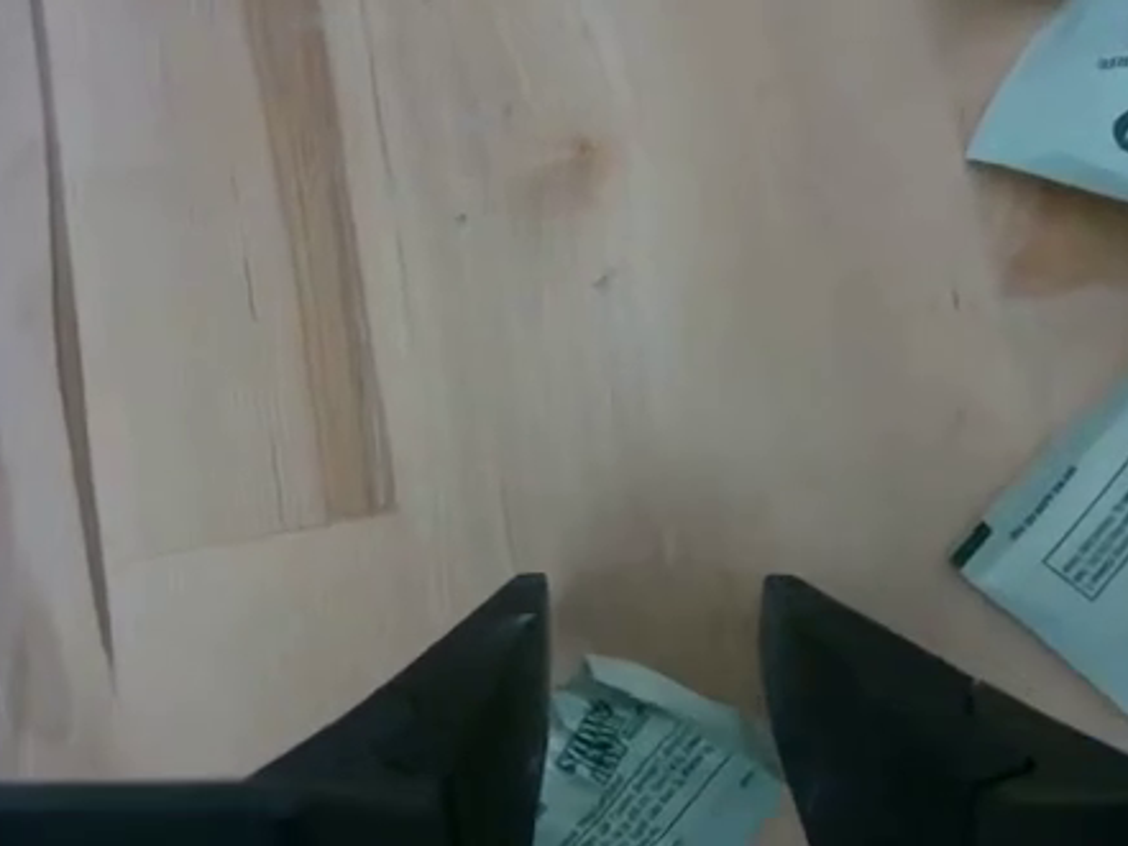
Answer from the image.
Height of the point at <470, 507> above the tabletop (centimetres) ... 0.0
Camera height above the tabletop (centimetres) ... 11.3
